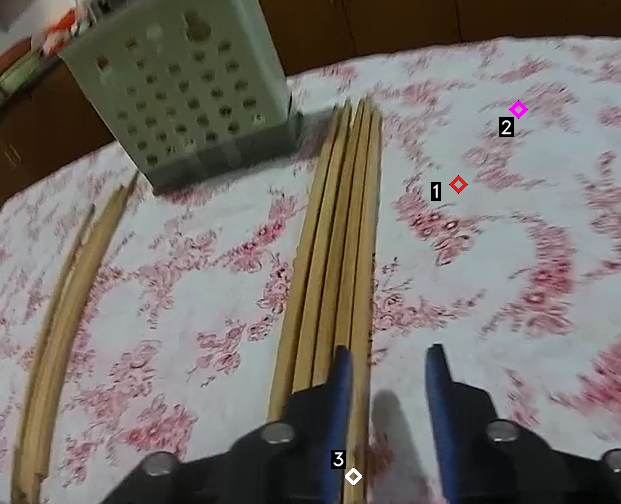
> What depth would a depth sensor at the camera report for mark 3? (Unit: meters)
0.122 meters
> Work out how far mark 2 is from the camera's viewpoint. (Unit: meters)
0.233 meters
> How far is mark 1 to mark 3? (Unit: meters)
0.157 meters
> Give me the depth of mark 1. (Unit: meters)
0.203 meters
